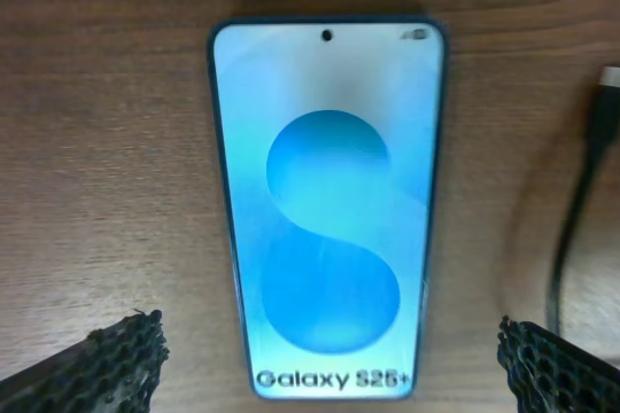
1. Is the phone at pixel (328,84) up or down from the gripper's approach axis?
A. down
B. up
B
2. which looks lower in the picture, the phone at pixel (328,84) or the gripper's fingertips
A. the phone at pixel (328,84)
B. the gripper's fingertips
B
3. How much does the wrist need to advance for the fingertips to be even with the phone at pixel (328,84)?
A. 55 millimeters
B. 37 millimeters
A
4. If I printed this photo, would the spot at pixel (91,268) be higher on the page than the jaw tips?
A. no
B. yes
B
